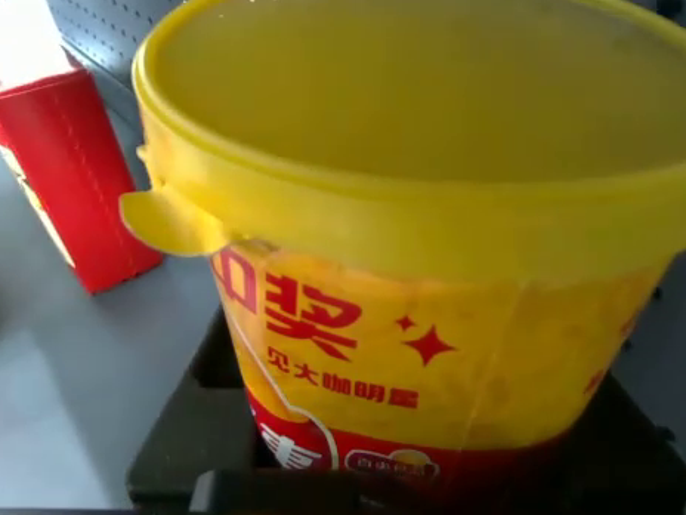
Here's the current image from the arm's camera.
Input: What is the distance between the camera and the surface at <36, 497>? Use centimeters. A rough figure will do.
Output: Around 25 centimeters.
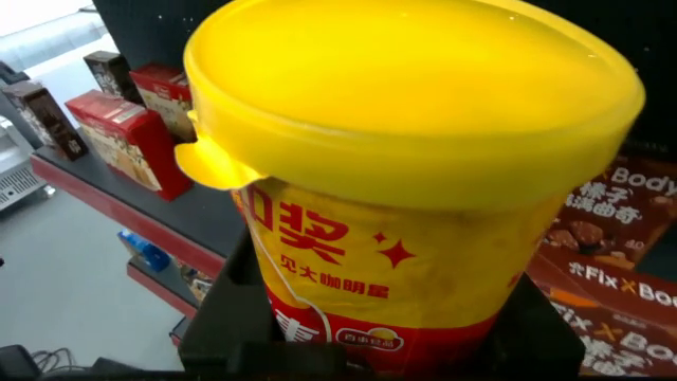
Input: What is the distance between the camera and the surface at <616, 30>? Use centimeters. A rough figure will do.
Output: Around 34 centimeters.
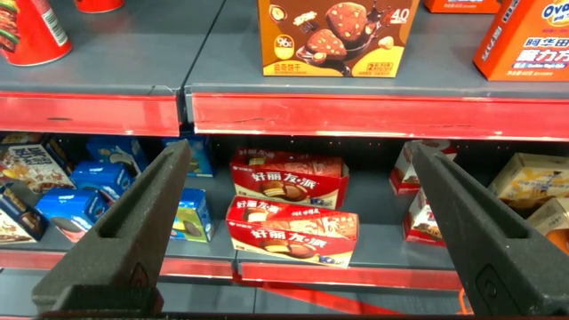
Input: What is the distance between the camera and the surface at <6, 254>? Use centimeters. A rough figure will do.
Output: Around 57 centimeters.
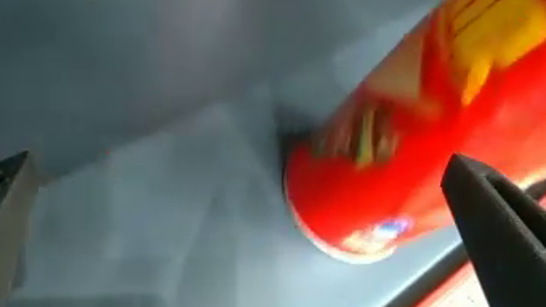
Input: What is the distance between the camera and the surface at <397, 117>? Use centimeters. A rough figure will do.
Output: Around 19 centimeters.
